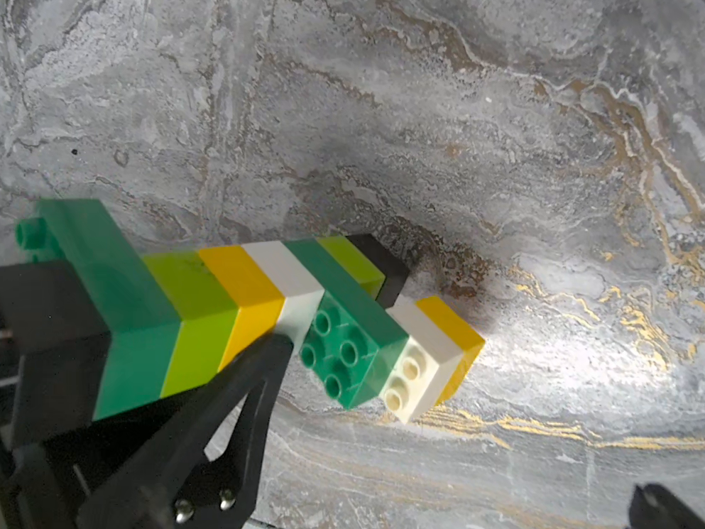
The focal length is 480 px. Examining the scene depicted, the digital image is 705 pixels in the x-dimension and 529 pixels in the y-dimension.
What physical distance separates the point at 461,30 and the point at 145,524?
20.3cm

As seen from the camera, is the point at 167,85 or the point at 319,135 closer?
the point at 319,135

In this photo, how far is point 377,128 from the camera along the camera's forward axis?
9.47 inches

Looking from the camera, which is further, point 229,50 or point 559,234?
point 229,50

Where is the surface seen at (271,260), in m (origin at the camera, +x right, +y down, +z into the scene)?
(-0.030, -0.002, 0.188)

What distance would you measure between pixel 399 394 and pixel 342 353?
3.0 cm

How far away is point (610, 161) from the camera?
18.9 cm

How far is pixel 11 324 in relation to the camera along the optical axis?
13.7 centimetres

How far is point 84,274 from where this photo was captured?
0.503 ft

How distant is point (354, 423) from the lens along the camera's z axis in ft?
0.96

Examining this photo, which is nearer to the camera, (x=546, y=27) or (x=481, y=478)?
(x=546, y=27)

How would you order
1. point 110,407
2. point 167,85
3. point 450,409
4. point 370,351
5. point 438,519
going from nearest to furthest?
point 110,407, point 370,351, point 450,409, point 438,519, point 167,85

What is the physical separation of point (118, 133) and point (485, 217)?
10.03 inches

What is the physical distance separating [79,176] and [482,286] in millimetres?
301

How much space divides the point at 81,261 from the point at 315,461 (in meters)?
0.21

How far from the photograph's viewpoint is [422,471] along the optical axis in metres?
0.28

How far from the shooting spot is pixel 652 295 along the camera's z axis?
192 mm

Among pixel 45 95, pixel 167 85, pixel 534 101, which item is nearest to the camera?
pixel 534 101

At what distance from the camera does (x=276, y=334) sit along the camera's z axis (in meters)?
0.18

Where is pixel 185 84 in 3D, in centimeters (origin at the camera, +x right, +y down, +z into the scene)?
(-9.9, -10.2, 29.8)

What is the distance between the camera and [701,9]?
0.529 feet

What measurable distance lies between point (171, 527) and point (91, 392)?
0.202ft

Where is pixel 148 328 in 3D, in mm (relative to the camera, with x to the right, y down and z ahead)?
(-58, 17, 147)
